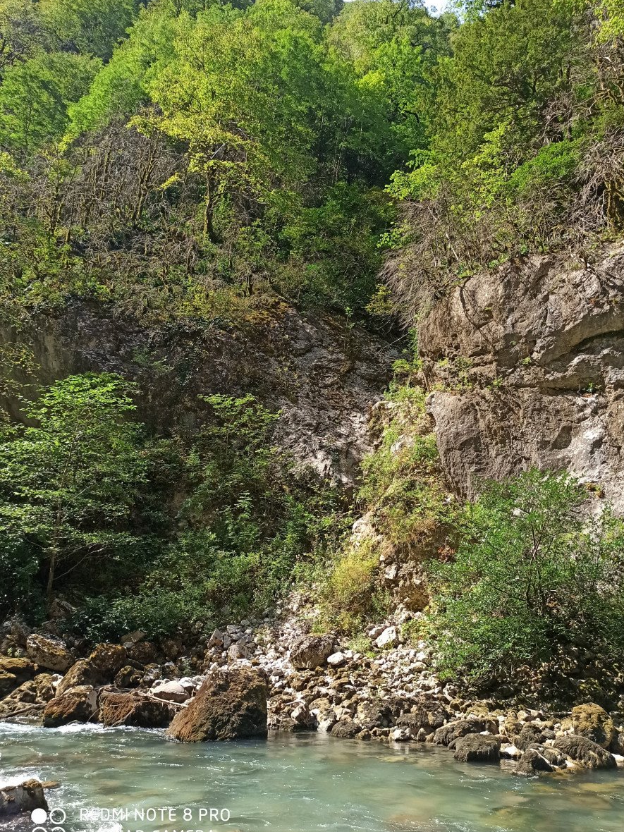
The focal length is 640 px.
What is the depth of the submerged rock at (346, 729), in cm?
788.7
